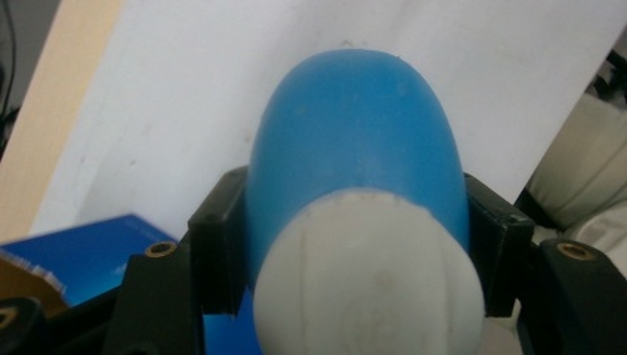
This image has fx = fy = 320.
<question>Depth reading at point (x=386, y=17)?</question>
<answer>34.1 centimeters.</answer>
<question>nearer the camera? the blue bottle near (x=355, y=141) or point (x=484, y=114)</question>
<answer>The blue bottle near (x=355, y=141).</answer>
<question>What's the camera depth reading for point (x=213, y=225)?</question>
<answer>7.3 centimeters.</answer>
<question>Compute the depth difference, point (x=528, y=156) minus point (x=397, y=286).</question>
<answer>28.3 centimeters.</answer>
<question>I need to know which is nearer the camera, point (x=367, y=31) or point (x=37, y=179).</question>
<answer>Point (x=367, y=31).</answer>
